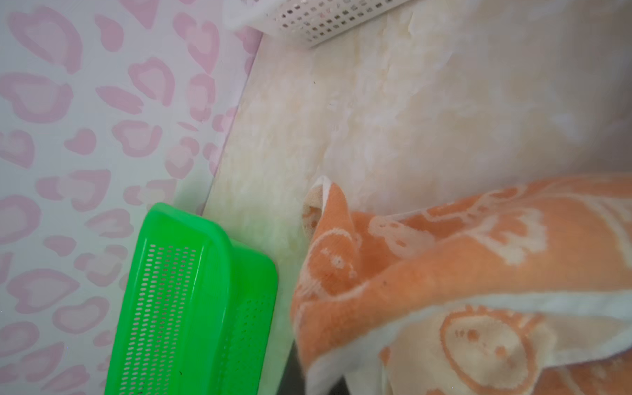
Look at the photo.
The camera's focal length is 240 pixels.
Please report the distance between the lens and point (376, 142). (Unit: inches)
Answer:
I'd say 9.6 inches.
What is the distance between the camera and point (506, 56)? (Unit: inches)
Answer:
Point (506, 56) sits about 7.3 inches away.
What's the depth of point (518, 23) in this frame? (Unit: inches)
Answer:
I'd say 7.2 inches.
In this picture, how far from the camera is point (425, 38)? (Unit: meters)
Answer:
Around 0.228 meters.
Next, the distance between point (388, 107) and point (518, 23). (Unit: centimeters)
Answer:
It comes to 10.7 centimeters.
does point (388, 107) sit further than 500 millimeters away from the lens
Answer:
no
